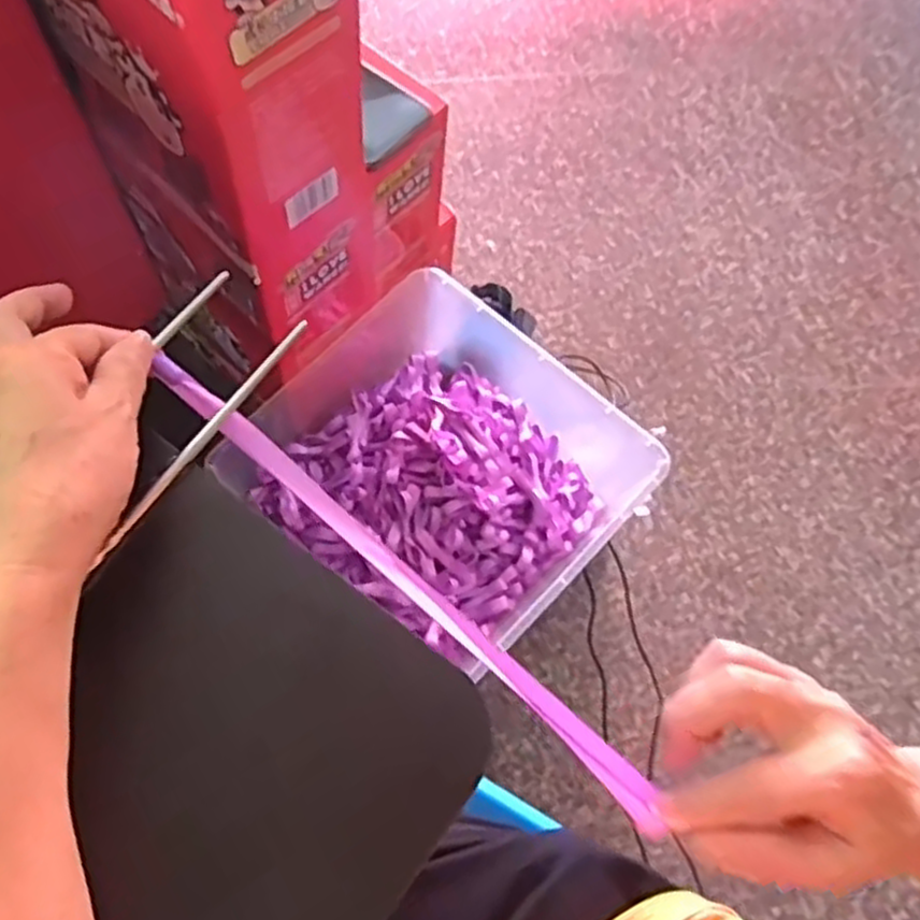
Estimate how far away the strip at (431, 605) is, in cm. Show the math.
Edge pixels: (163, 354), (669, 830)
Actual size: about 29.6 cm
Apparent size = sqrt((669 - 163)^2 + (830 - 354)^2) = 695 px
Focal length: about 810 px
Distance from the camera = focal length * actual size / apparent size = 810 * 29.6 / 695 = 34.5 cm
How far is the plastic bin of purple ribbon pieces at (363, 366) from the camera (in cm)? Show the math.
Edge pixels: (313, 360), (581, 573)
Actual size: about 32.1 cm
Apparent size = sqrt((581 - 313)^2 + (573 - 360)^2) = 342 px
Distance from the camera = focal length * actual size / apparent size = 810 * 32.1 / 342 = 76.0 cm
